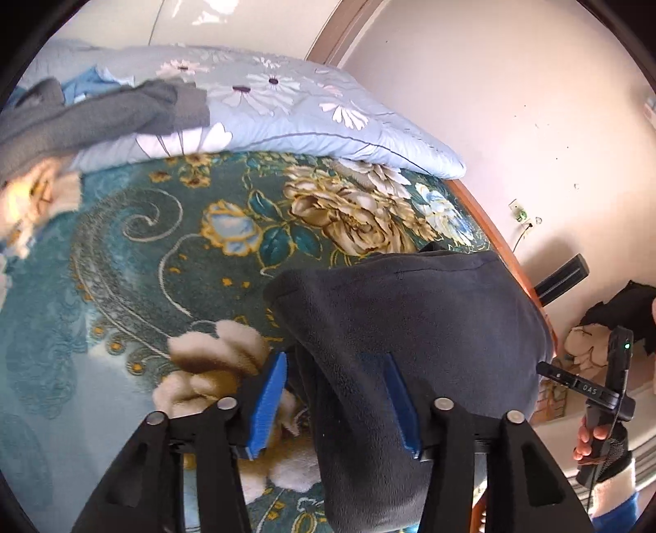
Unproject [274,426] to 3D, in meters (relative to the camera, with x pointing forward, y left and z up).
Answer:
(0.183, 0.048, -0.115)

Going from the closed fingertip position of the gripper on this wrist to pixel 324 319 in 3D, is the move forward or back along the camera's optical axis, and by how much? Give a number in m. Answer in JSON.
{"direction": "forward", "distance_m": 0.031}

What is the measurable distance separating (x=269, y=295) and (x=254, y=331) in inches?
2.43

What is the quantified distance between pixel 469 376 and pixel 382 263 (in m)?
0.116

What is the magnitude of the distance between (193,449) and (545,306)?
1.704m

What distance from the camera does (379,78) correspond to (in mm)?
1924

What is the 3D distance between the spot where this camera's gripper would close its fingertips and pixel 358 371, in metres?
0.028

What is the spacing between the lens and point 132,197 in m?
0.222

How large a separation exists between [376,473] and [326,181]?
39.9cm

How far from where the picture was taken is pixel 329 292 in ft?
0.579

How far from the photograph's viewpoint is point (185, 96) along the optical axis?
24.9 centimetres

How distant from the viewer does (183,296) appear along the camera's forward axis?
204 mm

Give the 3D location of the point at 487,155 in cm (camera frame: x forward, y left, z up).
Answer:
(140.0, -114.0, 97.3)

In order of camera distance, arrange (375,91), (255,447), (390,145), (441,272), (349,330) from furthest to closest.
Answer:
(375,91)
(390,145)
(441,272)
(349,330)
(255,447)

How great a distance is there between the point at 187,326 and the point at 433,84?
2.457m

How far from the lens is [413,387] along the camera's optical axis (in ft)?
0.277

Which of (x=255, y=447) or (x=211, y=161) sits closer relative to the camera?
(x=255, y=447)

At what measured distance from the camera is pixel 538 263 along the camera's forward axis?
128.6 centimetres

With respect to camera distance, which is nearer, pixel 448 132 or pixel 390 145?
pixel 390 145

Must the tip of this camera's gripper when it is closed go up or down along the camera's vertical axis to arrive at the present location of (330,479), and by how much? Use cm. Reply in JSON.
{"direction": "down", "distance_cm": 8.3}

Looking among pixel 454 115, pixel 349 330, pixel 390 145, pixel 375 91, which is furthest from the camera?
pixel 375 91

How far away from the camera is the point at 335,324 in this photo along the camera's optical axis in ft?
0.533

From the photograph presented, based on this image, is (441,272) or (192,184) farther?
(192,184)

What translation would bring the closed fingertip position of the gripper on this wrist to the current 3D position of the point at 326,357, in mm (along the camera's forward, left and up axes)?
(16, 3, -7)

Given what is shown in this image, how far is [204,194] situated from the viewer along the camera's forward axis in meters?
0.273

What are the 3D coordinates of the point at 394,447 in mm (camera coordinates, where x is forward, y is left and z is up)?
(126, -38, -96)

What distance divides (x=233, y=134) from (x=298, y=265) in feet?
0.762
